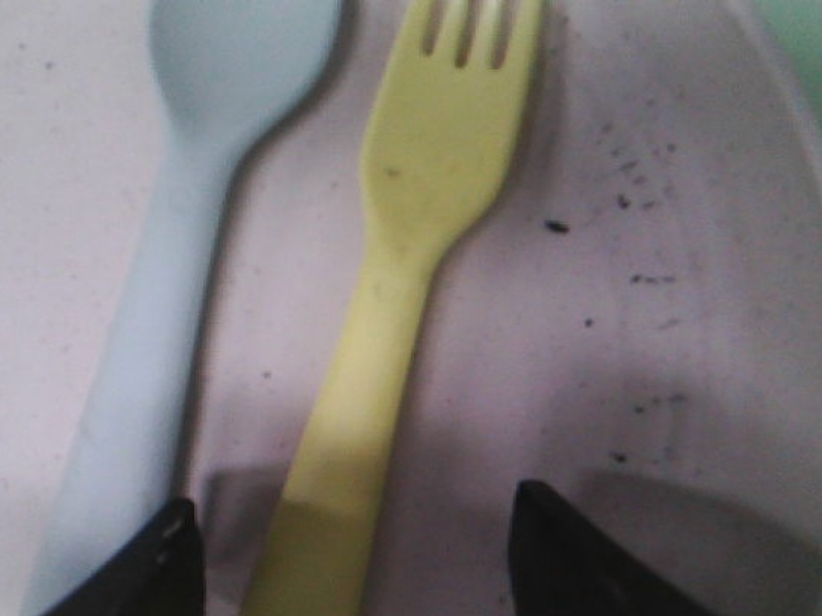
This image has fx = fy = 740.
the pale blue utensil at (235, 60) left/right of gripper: left
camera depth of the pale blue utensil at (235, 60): 130 mm
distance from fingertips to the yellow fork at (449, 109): 73 mm
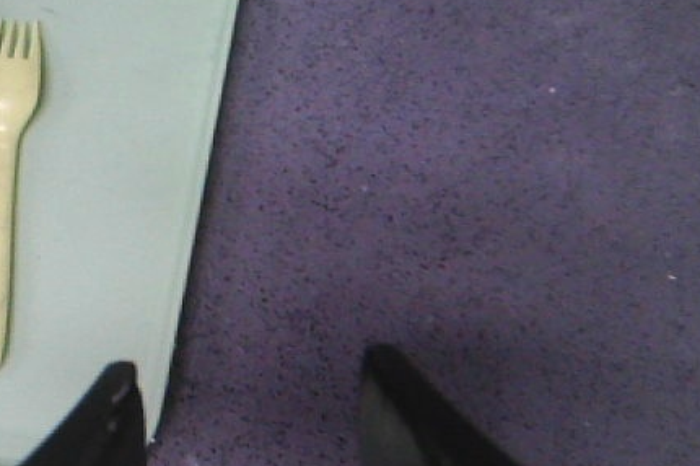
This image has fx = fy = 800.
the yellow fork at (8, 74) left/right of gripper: left
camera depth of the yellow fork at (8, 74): 350 mm
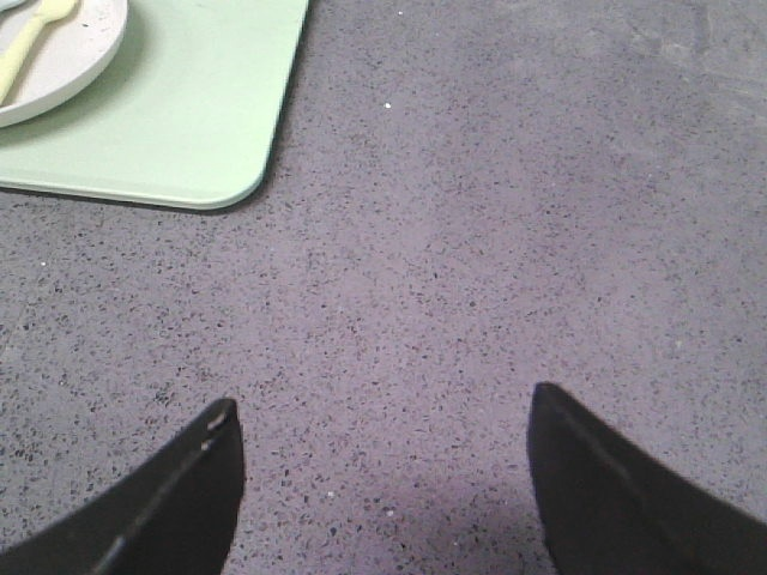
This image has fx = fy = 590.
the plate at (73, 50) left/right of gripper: left
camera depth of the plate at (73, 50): 416 mm
